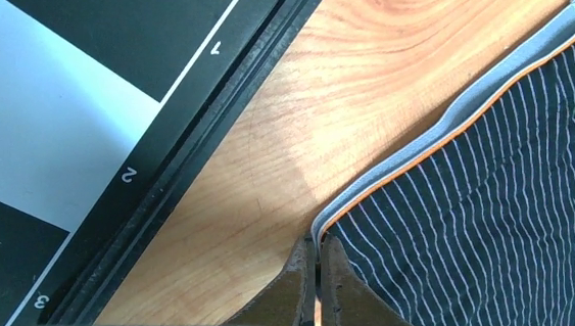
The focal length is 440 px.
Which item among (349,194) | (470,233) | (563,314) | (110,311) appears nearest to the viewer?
(110,311)

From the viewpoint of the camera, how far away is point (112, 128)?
0.329 ft

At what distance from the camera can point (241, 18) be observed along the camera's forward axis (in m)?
0.105

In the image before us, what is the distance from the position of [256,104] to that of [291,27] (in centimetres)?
3.1

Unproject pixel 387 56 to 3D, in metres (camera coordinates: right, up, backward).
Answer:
(0.033, 0.035, -0.147)

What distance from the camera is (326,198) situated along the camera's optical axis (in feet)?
0.500

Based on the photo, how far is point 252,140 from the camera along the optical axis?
137mm

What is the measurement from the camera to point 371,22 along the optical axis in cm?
14.1

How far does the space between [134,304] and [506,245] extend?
0.501 feet

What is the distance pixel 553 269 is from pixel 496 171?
0.072 metres

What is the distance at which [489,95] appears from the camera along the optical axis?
0.536ft

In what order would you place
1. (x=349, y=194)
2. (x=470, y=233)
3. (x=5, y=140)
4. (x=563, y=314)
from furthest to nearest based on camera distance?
(x=563, y=314) → (x=470, y=233) → (x=349, y=194) → (x=5, y=140)

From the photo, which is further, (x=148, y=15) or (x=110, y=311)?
(x=110, y=311)

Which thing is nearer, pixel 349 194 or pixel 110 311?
pixel 110 311

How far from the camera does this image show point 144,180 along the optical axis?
0.106 m

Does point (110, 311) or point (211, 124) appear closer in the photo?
point (211, 124)

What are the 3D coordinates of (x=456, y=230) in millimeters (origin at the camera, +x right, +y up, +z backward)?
(69, -27, -174)

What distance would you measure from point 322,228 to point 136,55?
0.272ft

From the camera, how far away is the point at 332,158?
149 millimetres

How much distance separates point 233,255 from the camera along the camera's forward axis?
0.145 meters

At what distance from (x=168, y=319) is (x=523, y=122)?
6.00 inches

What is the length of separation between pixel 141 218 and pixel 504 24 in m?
0.143

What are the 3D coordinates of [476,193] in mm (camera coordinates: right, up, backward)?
(77, -12, -173)
